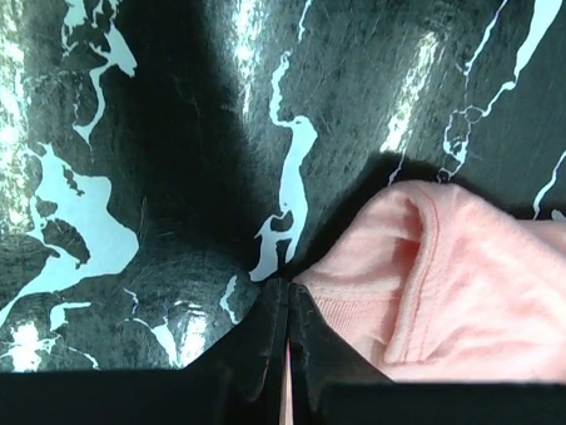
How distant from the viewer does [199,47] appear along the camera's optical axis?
0.356 feet

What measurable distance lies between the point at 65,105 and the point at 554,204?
15.4 centimetres

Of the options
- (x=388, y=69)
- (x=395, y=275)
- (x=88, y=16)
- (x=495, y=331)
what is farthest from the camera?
(x=495, y=331)

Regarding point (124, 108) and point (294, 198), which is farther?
point (294, 198)

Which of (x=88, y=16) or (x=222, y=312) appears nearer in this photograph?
(x=88, y=16)

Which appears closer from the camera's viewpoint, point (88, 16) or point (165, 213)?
point (88, 16)

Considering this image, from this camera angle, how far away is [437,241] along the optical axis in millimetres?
142

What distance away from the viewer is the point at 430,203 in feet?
0.448

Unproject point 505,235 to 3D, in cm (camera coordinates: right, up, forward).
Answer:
(6.9, -0.7, 14.8)

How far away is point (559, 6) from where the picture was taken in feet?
0.415

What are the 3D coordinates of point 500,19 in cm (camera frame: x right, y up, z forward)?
(5.5, 4.9, 12.4)

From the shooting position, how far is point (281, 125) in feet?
0.405

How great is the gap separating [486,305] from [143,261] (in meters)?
0.113

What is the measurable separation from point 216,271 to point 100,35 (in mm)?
69

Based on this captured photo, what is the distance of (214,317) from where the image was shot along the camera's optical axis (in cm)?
15.1

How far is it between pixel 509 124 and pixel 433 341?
0.248 ft

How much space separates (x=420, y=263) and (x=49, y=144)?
104 mm

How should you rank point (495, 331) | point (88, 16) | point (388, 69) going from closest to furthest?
1. point (88, 16)
2. point (388, 69)
3. point (495, 331)

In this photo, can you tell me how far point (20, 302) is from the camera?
0.425ft

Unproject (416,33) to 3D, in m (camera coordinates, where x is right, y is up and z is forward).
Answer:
(0.033, 0.044, 0.120)

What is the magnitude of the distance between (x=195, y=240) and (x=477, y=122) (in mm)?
86

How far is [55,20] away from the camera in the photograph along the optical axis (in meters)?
0.099

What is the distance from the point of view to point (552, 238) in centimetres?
16.1
